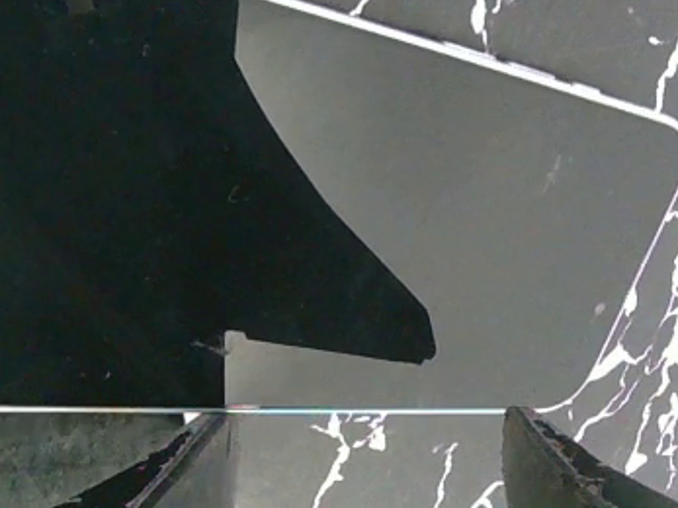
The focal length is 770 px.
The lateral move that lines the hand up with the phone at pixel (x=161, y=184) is 3 cm left.
